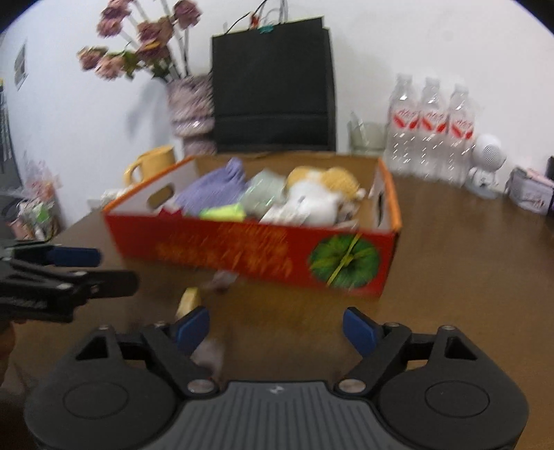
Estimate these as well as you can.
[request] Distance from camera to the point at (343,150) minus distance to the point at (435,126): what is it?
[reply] It's 0.157 meters deeper.
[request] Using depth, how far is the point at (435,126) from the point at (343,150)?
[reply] Estimated: 0.225 meters.
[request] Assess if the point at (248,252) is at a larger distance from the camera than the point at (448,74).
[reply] Nope
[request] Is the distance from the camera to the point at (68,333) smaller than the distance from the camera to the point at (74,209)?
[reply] Yep
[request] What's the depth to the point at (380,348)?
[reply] Estimated at 0.074 meters.
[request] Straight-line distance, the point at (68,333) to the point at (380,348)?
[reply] Estimated: 0.290 meters.
